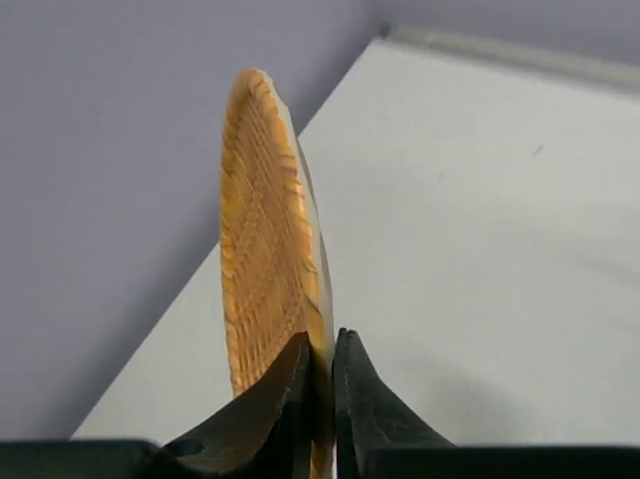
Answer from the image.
- measured depth of the plate located at x=263, y=258: 8.5 inches
- d(the spot at x=431, y=360, the plate located at x=263, y=258): 10.0 inches
- measured depth of the spot at x=209, y=367: 20.0 inches
- depth to the spot at x=319, y=370: 5.1 inches
- the spot at x=216, y=183 depth from viewpoint: 23.3 inches
- 3D dist the spot at x=482, y=356 to the spot at x=71, y=6: 16.2 inches
- distance between the spot at x=319, y=370 and the spot at x=506, y=341: 12.5 inches
